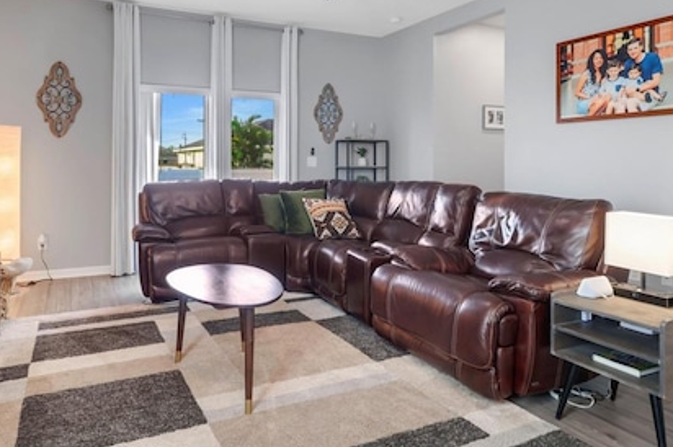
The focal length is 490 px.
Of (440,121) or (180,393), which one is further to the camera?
(440,121)

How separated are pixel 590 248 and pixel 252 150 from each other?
4.03 meters

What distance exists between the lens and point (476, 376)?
2550 mm

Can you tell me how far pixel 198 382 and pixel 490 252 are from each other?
2.02 metres

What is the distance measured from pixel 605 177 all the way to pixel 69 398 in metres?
4.03

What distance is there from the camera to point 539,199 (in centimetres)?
325

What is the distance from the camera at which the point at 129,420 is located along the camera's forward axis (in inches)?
86.6

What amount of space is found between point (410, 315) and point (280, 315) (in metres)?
1.20

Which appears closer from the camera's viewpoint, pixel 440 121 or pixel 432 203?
pixel 432 203

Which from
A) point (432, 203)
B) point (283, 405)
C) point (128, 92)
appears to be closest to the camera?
point (283, 405)

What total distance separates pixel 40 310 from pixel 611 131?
470cm

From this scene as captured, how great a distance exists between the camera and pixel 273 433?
216 centimetres

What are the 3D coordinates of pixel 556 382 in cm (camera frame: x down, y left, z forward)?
(78, -108, 260)

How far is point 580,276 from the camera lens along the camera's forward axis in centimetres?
265

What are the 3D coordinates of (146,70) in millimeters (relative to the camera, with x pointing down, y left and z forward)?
(-1675, 2091, 5118)

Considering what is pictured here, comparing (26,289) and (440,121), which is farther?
(440,121)

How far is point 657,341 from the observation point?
2209 mm

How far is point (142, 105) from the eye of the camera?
205 inches

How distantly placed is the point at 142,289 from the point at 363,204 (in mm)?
2202

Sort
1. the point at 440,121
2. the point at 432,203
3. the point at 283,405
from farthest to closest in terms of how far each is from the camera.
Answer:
the point at 440,121
the point at 432,203
the point at 283,405

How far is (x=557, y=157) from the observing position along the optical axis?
14.6ft

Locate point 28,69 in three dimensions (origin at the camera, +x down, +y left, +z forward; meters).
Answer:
(-1.54, 3.07, 4.54)

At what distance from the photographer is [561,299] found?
7.85 ft
